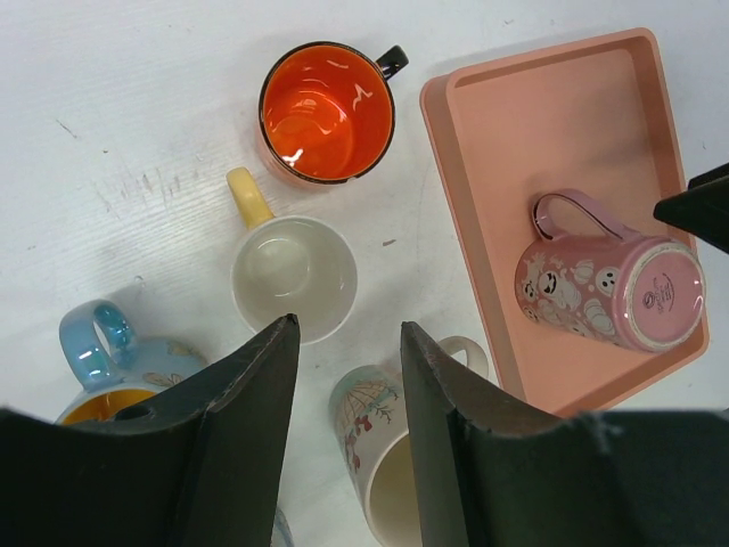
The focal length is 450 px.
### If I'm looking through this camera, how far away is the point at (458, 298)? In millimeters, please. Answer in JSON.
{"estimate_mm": 417}

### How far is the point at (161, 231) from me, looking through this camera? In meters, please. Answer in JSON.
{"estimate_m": 0.339}

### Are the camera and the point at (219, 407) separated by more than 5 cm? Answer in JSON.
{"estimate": true}

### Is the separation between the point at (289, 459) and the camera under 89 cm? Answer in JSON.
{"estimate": true}

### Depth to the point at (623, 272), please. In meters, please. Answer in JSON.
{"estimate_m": 0.307}

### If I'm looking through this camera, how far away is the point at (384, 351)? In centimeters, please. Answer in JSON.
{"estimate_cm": 40.2}

